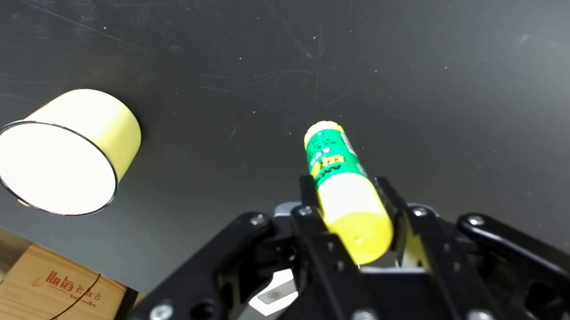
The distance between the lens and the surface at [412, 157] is 14.9 in.
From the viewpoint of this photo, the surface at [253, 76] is 12.6 in away.
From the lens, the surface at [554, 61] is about 12.7 in away.
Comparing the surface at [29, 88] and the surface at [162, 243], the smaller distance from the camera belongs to the surface at [29, 88].
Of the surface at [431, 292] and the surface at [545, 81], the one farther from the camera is the surface at [545, 81].
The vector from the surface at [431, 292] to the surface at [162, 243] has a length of 16.2 in.
